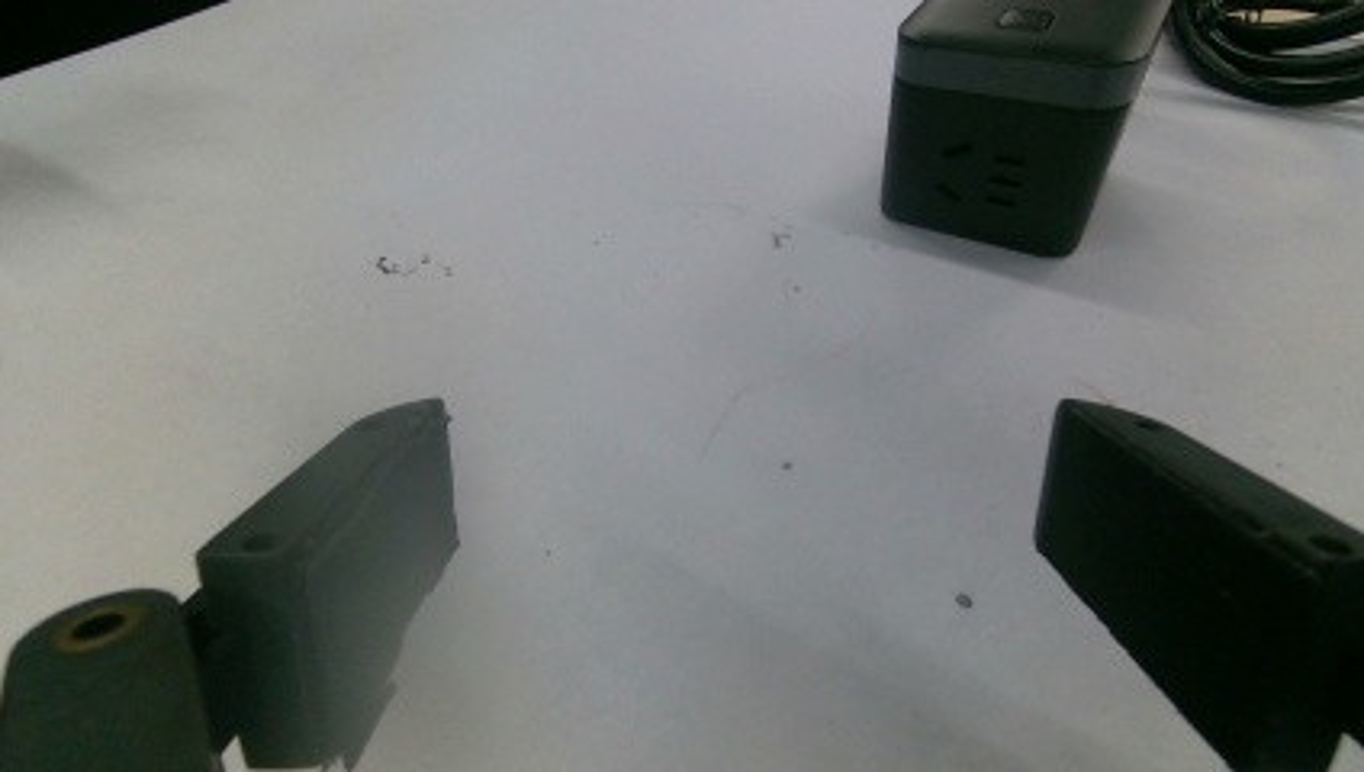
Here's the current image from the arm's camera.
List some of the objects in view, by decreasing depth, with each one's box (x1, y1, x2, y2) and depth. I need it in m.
1. black coiled cable: [1171, 0, 1364, 106], 0.235 m
2. black power strip: [881, 0, 1171, 257], 0.180 m

